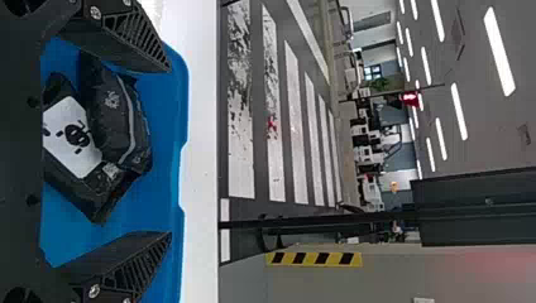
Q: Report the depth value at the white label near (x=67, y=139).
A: Estimated at 261 millimeters.
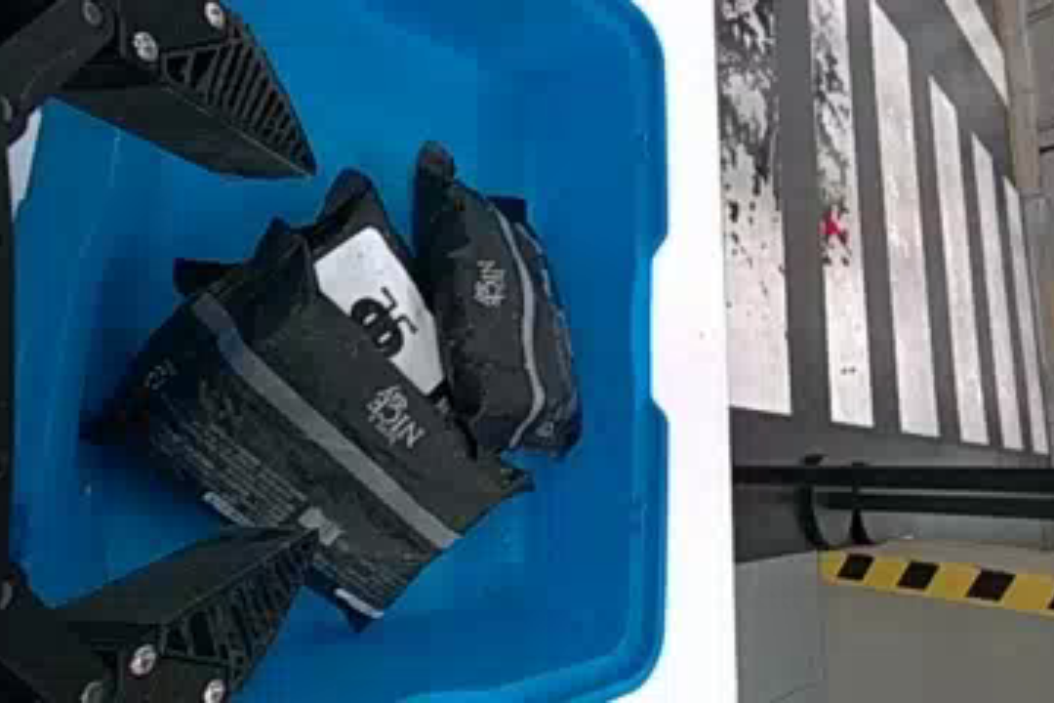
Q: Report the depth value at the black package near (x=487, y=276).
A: Estimated at 262 millimeters.
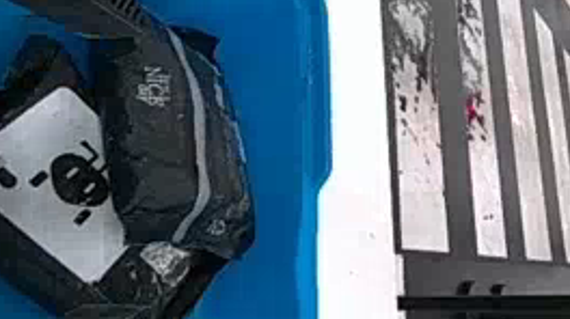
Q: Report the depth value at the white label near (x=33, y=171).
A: Estimated at 181 millimeters.
